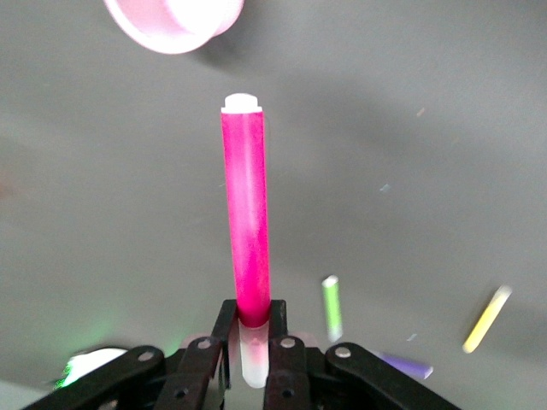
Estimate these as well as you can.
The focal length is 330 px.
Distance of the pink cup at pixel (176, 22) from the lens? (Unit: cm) approx. 32.2 centimeters
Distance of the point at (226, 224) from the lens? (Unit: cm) approx. 45.8 centimeters
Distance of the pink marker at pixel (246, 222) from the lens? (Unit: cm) approx. 12.7 centimeters
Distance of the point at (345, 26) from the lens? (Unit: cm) approx. 32.1 centimeters
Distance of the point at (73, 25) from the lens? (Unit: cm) approx. 33.9 centimeters
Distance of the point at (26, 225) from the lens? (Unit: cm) approx. 48.5 centimeters
